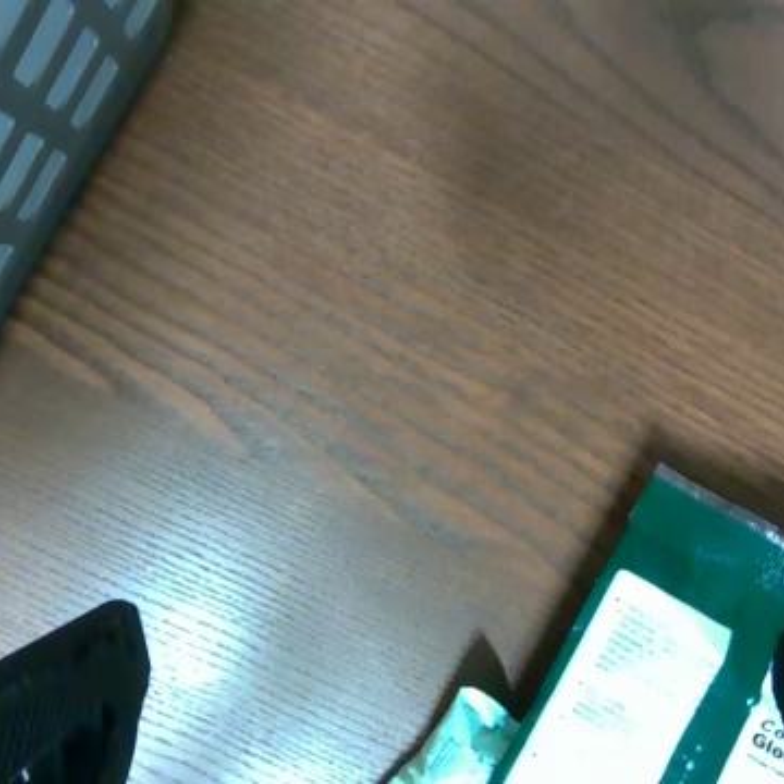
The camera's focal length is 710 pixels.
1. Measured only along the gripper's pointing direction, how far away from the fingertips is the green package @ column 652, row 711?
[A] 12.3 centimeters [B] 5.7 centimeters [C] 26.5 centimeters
[A]
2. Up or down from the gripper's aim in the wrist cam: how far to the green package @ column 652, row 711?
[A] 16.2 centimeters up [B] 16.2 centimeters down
[B]
